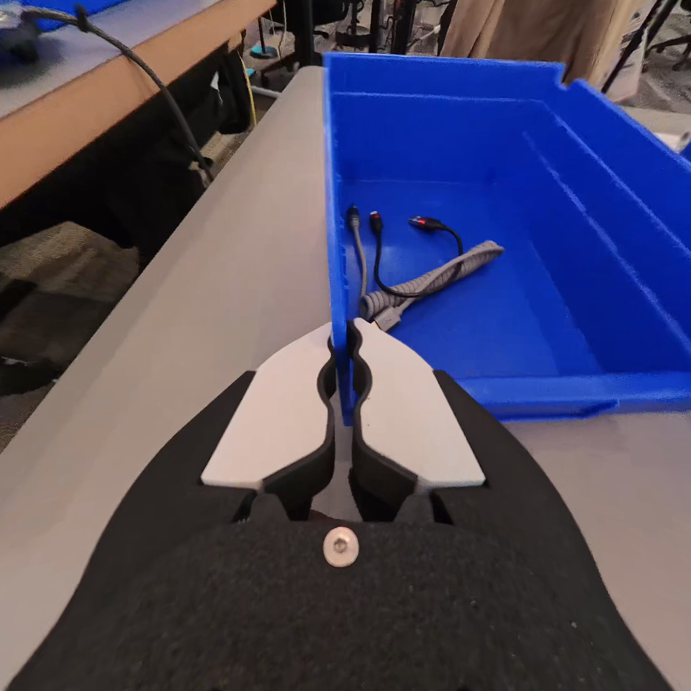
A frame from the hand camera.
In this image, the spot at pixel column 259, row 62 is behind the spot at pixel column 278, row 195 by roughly 85.3 in.
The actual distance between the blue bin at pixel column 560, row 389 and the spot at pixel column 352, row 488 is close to 4.7 in.
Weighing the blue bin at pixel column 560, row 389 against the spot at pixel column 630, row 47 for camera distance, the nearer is the blue bin at pixel column 560, row 389.
